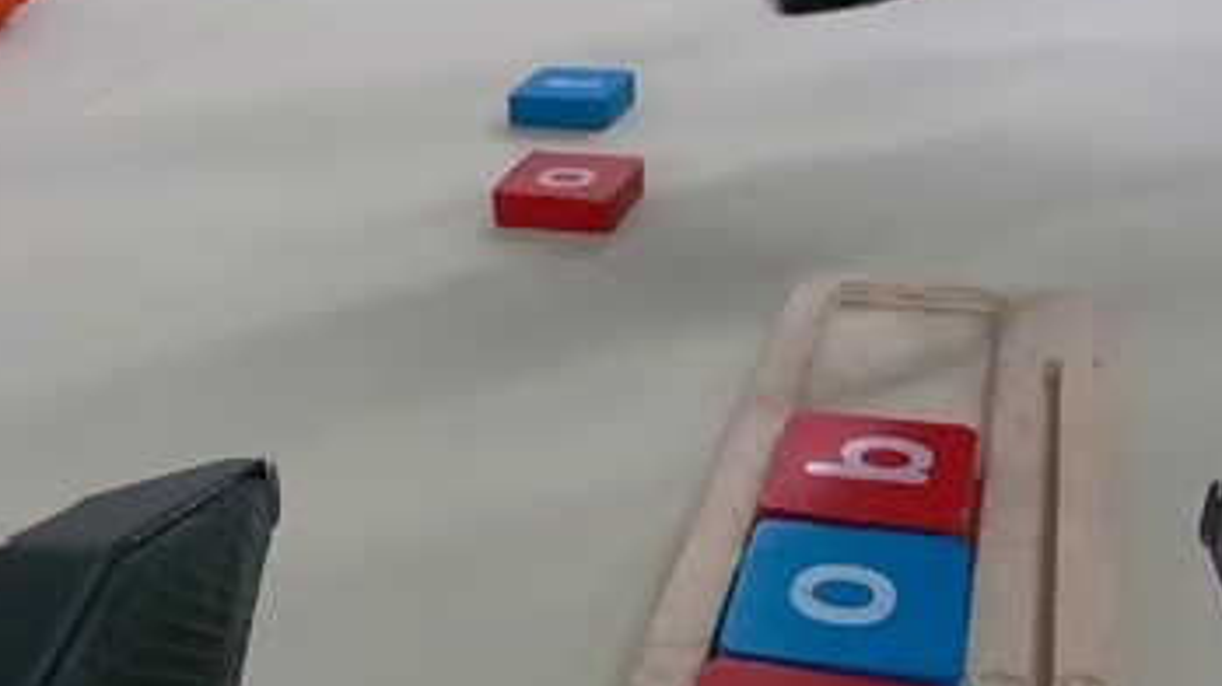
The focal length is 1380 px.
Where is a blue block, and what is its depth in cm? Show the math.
Location: (849, 600)
Endpoints: (741, 580), (969, 617)
Size in pixels = sqrt((969 - 741)^2 + (617 - 580)^2) = 231 px
Real size ≈ 3.1 cm
Distance from the camera = focal length * real size / size in pixels = 1380 * 3.1 / 231 = 18.5 cm
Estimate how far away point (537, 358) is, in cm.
28.4
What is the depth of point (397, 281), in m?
0.32
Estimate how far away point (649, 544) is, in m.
0.23
